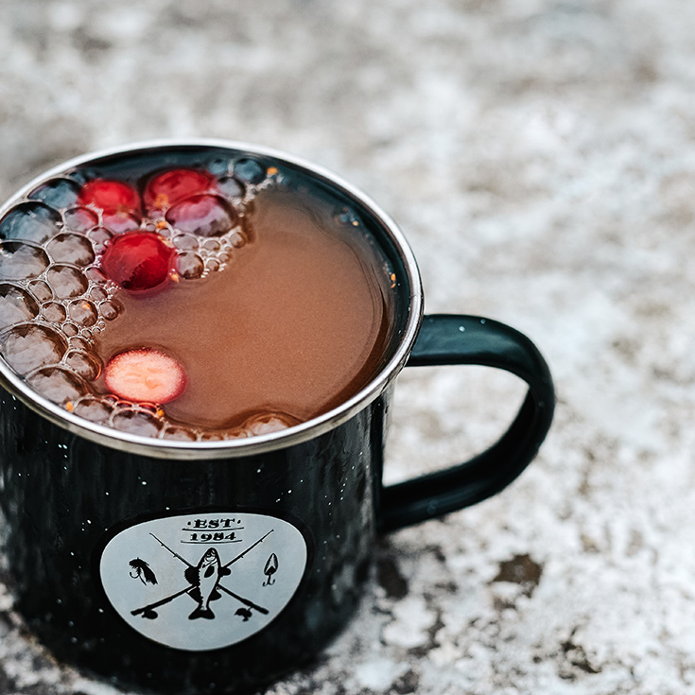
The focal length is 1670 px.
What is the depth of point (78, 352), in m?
0.33
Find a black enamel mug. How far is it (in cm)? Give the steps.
Pixel: (226, 504)
Endpoints: (18, 596), (521, 335)
Size in pixels = √((521 − 18)² + (596 − 335)²) = 567 px
True size ≈ 11.3 cm
Depth = focal length × true size ÷ size in pixels = 1670 × 11.3 ÷ 567 = 33.3 cm
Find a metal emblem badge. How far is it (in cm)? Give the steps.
Pixel: (203, 576)
Endpoints: (104, 587), (307, 564)
Size in pixels = √((307 − 104)² + (587 − 564)²) = 204 px
True size ≈ 4.0 cm
Depth = focal length × true size ÷ size in pixels = 1670 × 4.0 ÷ 204 = 32.7 cm
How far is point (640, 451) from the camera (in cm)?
40.9
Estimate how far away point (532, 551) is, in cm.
39.0
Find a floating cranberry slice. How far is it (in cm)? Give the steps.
Pixel: (145, 375)
Endpoints: (104, 373), (184, 379)
Size in pixels = √((184 − 104)² + (379 − 373)²) = 80 px
True size ≈ 1.6 cm
Depth = focal length × true size ÷ size in pixels = 1670 × 1.6 ÷ 80 = 33.4 cm
